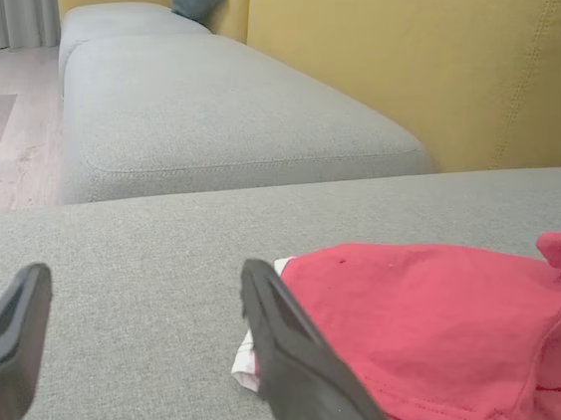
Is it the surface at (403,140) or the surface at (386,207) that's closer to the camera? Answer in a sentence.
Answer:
The closer one is the surface at (386,207).
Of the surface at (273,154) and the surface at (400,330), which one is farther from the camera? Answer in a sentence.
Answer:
The surface at (273,154) is the farther one.
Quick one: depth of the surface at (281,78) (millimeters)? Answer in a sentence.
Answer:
The depth is 1059 millimetres.
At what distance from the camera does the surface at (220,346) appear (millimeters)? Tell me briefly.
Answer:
Looks like 303 millimetres.
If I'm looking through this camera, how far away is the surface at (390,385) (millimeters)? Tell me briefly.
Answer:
291 millimetres or so.
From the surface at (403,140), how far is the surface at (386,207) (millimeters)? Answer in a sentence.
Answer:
It's about 358 millimetres.
